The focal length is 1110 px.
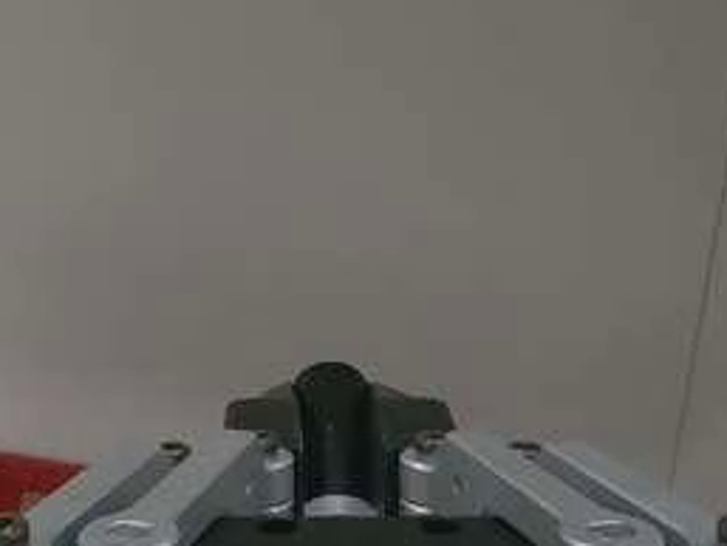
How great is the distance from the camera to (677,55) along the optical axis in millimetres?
390

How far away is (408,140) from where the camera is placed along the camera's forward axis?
386 mm

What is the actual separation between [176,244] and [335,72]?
0.268 feet

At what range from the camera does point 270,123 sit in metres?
0.381

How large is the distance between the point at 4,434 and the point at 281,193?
0.422 feet

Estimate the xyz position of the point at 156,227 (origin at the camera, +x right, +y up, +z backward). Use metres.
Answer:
(-0.072, 0.016, -0.383)

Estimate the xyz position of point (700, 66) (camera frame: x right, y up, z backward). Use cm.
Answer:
(11.7, 7.3, -39.1)

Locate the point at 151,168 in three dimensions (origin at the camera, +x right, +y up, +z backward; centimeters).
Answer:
(-7.4, 3.7, -38.0)

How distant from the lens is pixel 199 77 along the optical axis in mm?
378

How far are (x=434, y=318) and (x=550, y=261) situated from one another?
4.5 cm

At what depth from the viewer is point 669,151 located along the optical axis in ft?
1.290

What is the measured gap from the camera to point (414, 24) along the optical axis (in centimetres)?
38.2

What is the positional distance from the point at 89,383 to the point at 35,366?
20 mm

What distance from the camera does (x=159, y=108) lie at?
0.378 metres

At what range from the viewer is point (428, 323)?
1.287 ft

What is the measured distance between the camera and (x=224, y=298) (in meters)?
0.386

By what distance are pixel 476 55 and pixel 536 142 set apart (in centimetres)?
3.7

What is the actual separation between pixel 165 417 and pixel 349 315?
7.4 centimetres
